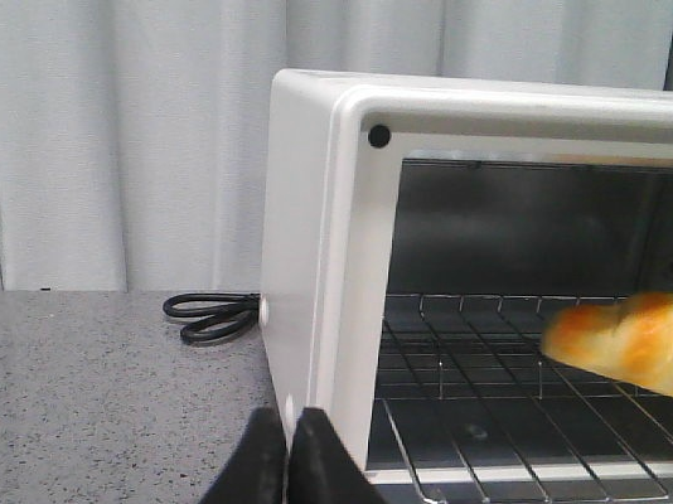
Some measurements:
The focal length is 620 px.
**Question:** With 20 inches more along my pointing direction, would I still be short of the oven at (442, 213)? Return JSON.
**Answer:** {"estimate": false}

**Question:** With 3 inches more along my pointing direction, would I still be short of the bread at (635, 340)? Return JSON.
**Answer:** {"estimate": true}

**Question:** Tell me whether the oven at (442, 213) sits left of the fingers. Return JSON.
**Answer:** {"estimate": false}

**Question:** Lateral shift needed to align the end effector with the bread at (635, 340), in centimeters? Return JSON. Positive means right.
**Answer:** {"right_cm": 16.2}

